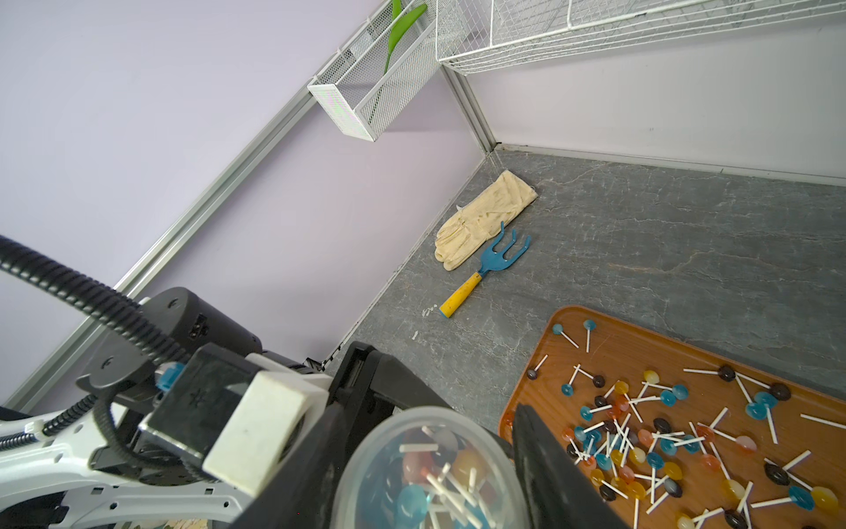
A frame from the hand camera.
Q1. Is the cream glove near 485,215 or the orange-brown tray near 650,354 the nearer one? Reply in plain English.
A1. Of the cream glove near 485,215 and the orange-brown tray near 650,354, the lower depth value goes to the orange-brown tray.

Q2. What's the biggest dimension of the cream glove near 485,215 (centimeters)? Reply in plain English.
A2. The longest measurement of the cream glove near 485,215 is around 24.6 cm.

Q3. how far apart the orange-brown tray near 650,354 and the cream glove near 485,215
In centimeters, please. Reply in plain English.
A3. Taking depth into account, the orange-brown tray near 650,354 and the cream glove near 485,215 are 38.0 cm apart.

